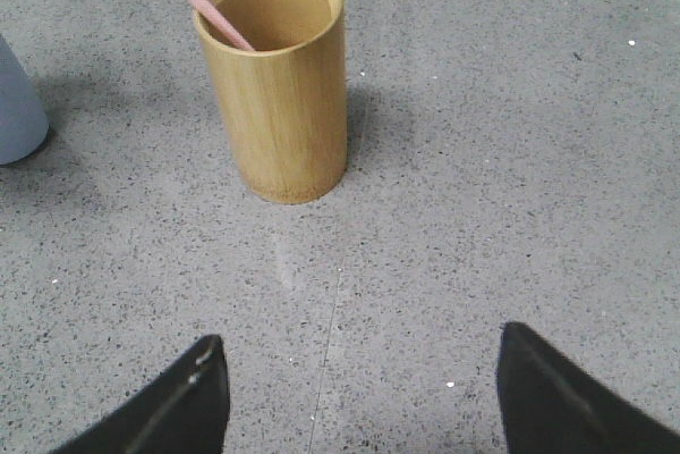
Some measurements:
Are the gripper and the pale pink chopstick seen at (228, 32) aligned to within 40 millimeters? no
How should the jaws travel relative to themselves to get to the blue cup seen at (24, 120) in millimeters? 227 millimeters left, then 0 millimeters up, then 274 millimeters forward
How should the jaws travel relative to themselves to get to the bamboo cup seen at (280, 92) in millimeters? 46 millimeters left, then 29 millimeters up, then 204 millimeters forward
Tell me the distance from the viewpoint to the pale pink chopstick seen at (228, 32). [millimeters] 305 millimeters
